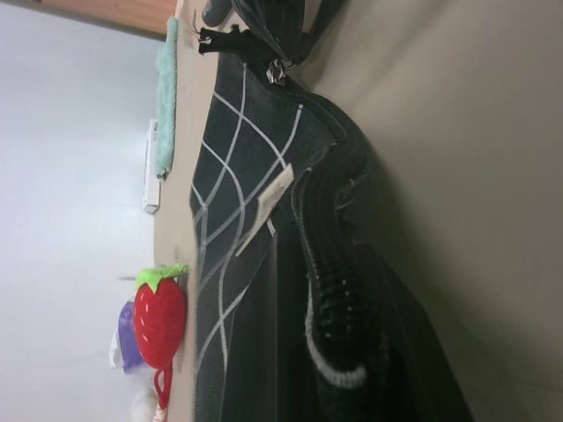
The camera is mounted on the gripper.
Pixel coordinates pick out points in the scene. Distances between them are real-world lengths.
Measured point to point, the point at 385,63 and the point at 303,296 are 94 mm apart.
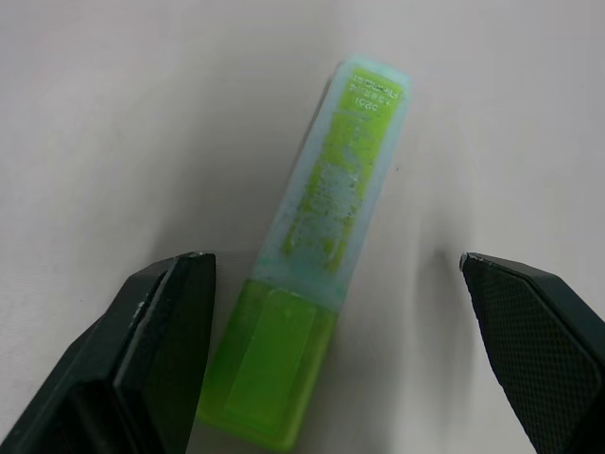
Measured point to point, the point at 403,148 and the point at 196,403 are 90 mm apart.
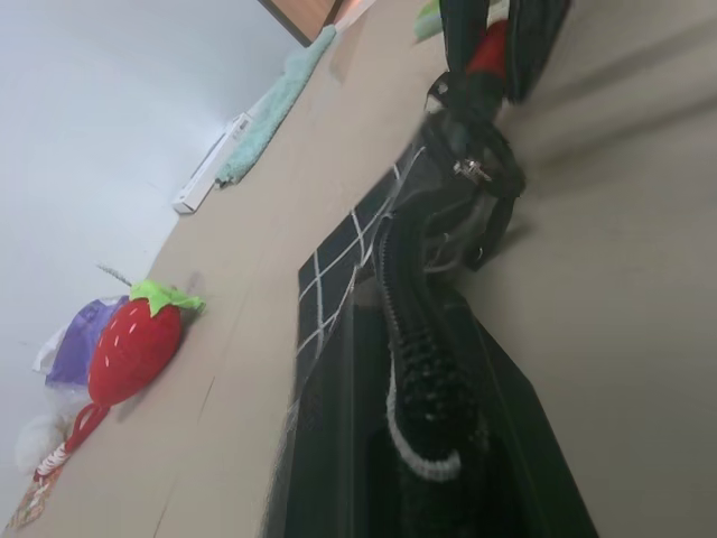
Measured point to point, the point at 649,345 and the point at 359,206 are 131 mm apart.
